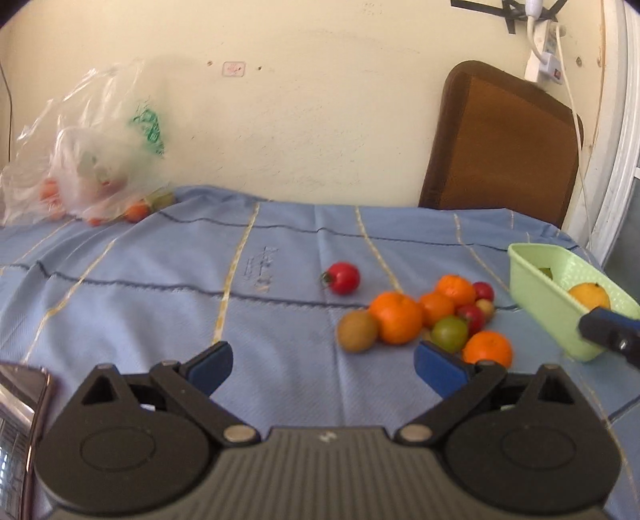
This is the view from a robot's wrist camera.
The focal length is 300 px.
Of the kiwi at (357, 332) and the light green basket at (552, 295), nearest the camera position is the kiwi.
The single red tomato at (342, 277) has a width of 3.0 centimetres.
